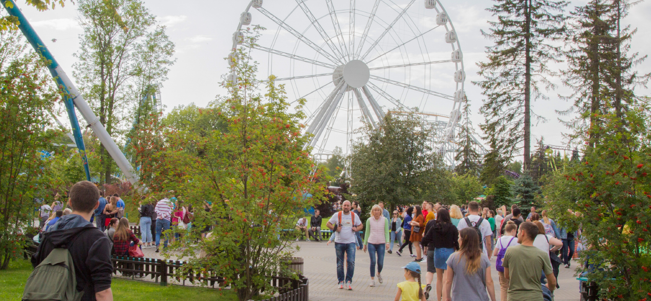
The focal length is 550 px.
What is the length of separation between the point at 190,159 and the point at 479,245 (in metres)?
4.68

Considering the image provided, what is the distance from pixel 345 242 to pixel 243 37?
4.23 metres

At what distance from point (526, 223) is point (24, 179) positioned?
10242 mm

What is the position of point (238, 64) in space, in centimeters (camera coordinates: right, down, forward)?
(-141, -139, 894)

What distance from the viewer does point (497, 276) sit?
12935 millimetres

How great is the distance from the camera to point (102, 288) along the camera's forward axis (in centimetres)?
332

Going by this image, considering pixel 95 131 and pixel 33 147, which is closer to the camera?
pixel 33 147

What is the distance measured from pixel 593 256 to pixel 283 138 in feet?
16.7

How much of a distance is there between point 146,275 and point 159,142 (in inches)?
380

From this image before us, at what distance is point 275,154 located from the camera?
27.3ft

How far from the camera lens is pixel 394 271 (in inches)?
553

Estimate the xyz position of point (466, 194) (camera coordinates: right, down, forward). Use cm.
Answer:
(957, 298, 3742)

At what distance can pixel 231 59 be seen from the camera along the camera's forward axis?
29.5 feet

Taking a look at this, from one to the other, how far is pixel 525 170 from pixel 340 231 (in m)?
20.4

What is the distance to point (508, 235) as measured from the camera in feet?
27.0

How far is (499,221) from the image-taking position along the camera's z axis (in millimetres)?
16887

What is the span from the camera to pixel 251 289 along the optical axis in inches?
337

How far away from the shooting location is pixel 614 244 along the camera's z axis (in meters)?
8.26

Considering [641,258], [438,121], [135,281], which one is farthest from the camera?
[438,121]

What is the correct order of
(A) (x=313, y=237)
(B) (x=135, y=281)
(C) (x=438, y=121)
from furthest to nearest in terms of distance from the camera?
1. (C) (x=438, y=121)
2. (A) (x=313, y=237)
3. (B) (x=135, y=281)

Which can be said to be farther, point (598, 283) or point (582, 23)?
point (582, 23)

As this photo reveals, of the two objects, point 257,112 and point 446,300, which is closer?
point 446,300

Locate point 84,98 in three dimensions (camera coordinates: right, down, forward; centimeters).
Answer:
(-1349, -289, 3111)
